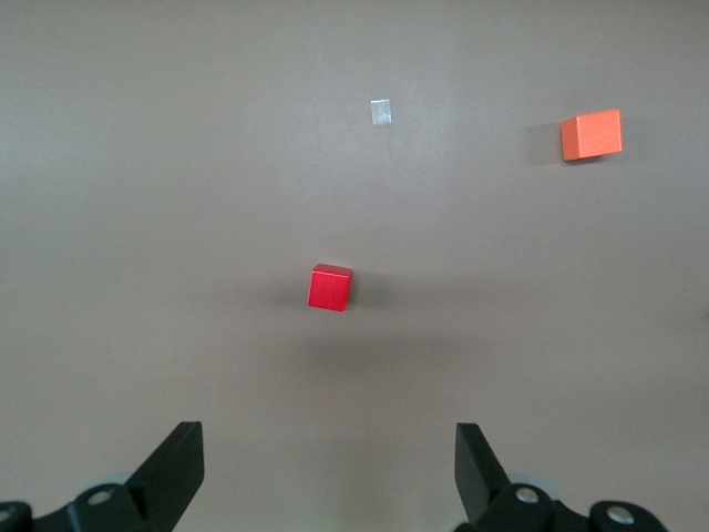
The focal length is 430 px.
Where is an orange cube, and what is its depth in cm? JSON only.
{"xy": [592, 133], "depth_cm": 50.5}
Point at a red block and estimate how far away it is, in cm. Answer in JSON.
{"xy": [330, 282], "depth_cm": 54.3}
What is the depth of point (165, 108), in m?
0.57
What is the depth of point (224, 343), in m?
0.62
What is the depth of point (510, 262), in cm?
57.5
